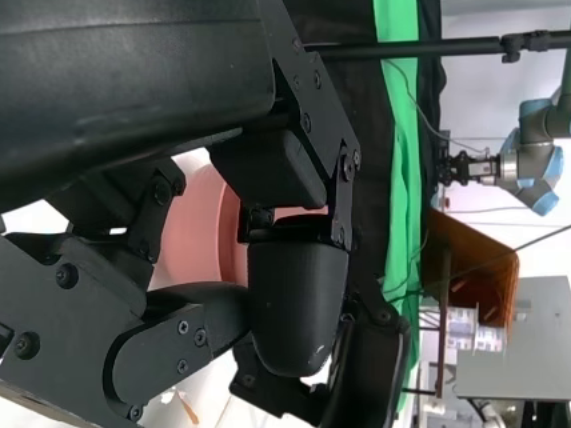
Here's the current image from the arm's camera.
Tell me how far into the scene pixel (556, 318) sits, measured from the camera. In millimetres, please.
Roughly 1571 millimetres from the viewpoint.

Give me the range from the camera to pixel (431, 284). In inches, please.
It's 45.9 inches away.

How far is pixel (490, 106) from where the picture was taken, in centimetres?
I'd say 194.5 centimetres.

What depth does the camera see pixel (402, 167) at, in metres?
Roughly 0.984 metres.

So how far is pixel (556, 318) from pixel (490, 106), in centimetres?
Close to 80.2 centimetres.

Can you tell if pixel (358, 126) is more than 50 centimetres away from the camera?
yes

